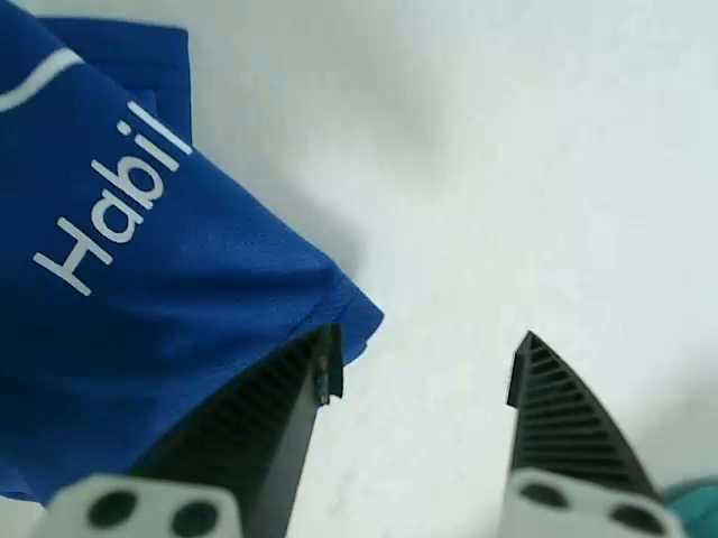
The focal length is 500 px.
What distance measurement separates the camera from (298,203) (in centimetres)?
17.3

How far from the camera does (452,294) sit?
186mm

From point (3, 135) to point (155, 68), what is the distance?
0.151 feet

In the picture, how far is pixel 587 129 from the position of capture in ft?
0.563

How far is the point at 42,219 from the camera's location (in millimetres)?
148

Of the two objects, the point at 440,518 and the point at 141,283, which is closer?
the point at 141,283

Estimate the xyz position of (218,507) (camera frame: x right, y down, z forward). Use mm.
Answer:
(-22, 34, 73)

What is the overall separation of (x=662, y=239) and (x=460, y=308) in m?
0.077

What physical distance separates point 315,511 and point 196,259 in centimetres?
11.9

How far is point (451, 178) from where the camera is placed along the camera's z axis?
0.174 m

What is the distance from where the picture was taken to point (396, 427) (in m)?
0.200

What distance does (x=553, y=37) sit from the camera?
0.533ft

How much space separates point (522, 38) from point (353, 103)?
0.188 feet

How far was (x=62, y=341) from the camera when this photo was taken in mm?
158

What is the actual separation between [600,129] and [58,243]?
0.176 metres

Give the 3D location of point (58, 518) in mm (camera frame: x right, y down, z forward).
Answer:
(-43, 34, 69)

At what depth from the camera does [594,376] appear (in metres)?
0.200

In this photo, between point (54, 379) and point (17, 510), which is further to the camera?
point (17, 510)

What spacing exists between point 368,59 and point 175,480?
132mm

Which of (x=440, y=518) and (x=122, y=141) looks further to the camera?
(x=440, y=518)

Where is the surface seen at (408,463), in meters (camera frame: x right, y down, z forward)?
(0.016, 0.078, 0.204)
